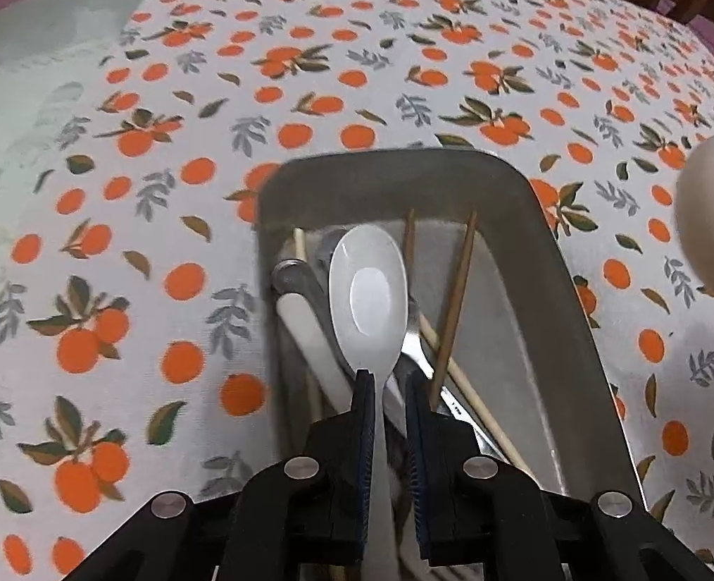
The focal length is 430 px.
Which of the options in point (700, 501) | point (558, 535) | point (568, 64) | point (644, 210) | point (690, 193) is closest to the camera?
point (558, 535)

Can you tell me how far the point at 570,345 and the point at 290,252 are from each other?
137 millimetres

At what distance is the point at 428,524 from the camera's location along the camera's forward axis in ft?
0.224

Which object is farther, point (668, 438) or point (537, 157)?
point (537, 157)

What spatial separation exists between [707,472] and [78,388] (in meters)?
0.339

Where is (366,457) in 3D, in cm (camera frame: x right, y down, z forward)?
(0.2, 3.6, 8.8)

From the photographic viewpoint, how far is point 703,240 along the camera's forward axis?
103 millimetres

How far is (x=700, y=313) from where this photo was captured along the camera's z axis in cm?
22.0

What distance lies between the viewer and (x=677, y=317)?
217 mm

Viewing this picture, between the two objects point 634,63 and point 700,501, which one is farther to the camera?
point 634,63

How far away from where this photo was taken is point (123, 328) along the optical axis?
0.632ft

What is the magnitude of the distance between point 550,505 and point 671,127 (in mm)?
409

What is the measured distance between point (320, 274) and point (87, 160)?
0.601 feet

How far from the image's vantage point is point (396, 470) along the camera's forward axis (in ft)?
0.551

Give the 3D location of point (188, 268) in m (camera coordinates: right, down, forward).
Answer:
(-0.087, -0.010, 0.210)

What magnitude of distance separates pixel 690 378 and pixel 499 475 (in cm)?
21.0

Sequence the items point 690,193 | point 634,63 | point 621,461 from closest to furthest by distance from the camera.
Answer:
1. point 690,193
2. point 621,461
3. point 634,63

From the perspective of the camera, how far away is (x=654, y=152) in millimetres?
289

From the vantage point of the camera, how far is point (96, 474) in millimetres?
159

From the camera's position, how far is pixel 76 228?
216mm

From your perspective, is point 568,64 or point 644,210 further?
point 568,64

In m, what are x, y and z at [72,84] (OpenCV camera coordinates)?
(-0.250, -0.172, 0.283)

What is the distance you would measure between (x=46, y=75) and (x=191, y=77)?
17.7cm
